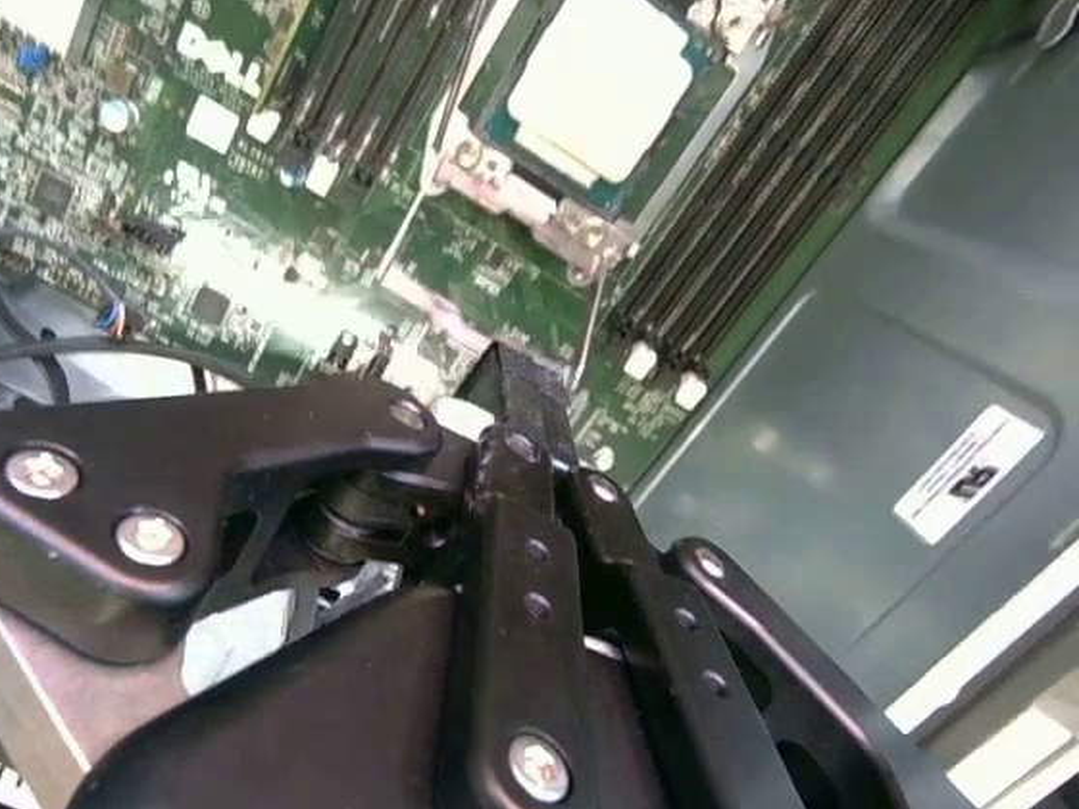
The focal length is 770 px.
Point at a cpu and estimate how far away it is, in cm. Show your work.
Location: (602, 79)
Edge pixels: (539, 44), (663, 124)
Size in the image = sqrt((663 - 539)^2 + (124 - 44)^2) = 148 px
Physical size: about 4.3 cm
Depth = focal length * physical size / size in the image = 770 * 4.3 / 148 = 22.4 cm
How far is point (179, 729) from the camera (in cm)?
6.1
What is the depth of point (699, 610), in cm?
10.3
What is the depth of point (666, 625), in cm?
9.5
